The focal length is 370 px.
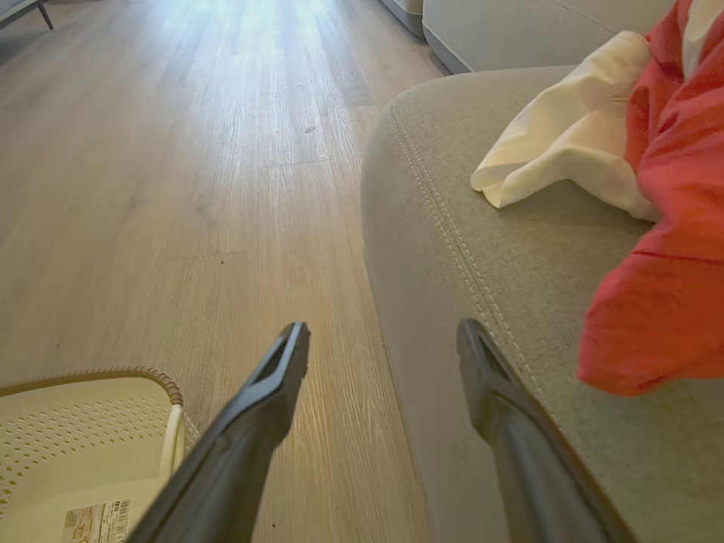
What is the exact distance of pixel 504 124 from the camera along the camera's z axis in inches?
12.08

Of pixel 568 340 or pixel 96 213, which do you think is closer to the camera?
pixel 568 340

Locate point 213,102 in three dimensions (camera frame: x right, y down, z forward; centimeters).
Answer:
(-49.3, -56.3, 125.8)

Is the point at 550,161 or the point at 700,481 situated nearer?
the point at 700,481

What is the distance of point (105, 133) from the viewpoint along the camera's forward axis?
1.151 meters

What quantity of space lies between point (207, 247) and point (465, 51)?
2.987ft

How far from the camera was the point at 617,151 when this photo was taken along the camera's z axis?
0.188 meters

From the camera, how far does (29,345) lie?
64.0 centimetres

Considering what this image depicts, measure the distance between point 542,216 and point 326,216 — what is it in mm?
640

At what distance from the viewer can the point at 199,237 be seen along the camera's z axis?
2.624 ft

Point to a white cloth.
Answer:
[569,136]

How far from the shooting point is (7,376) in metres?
0.599

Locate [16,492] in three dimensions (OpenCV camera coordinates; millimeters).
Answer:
(-421, 270, 452)

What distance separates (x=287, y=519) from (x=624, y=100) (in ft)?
1.699

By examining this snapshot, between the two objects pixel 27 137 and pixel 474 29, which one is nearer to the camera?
pixel 474 29

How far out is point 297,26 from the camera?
1811 mm

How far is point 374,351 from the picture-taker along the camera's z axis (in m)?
0.593

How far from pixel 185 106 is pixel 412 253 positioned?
1.266m
